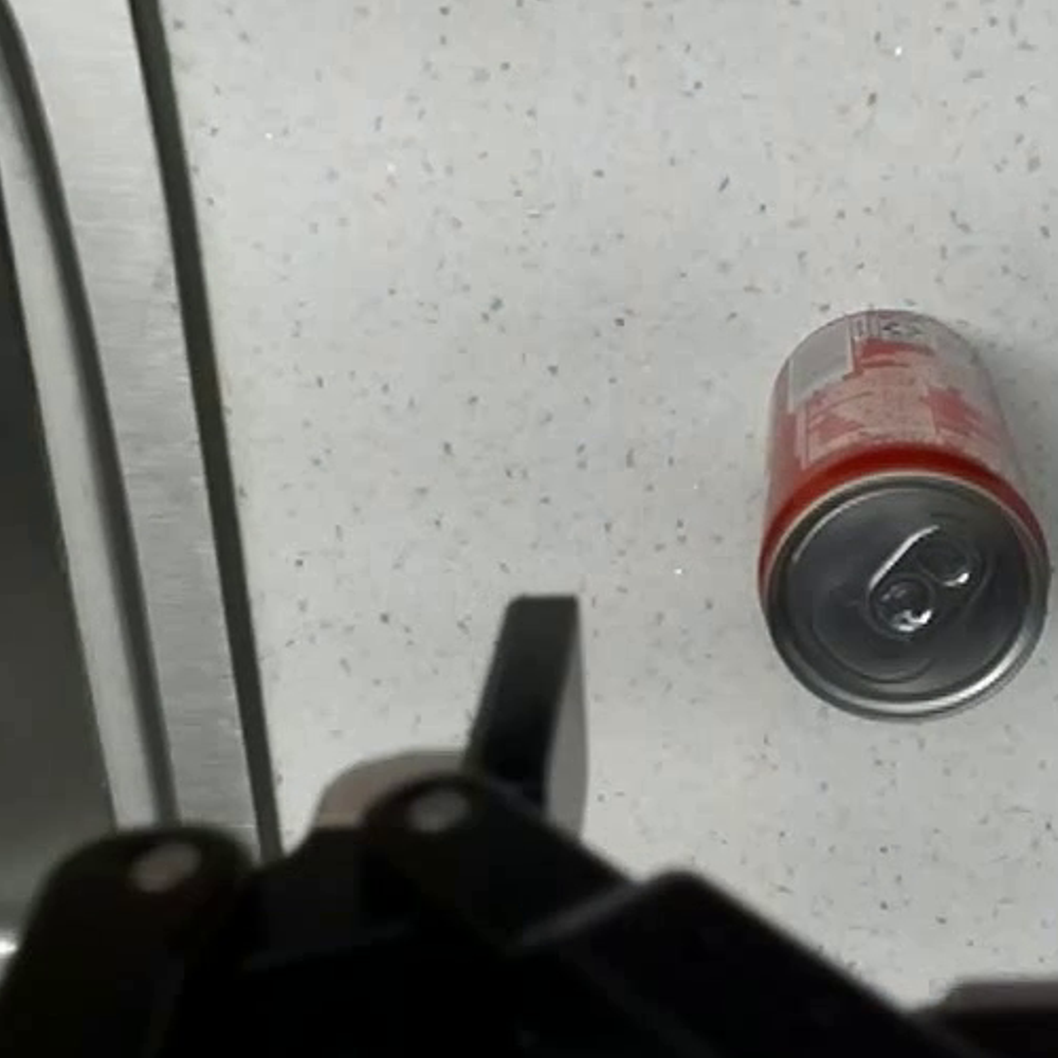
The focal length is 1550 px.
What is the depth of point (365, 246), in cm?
39.0
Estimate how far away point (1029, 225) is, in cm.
37.8
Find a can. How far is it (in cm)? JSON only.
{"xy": [904, 549], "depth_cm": 30.5}
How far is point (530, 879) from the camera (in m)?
0.107
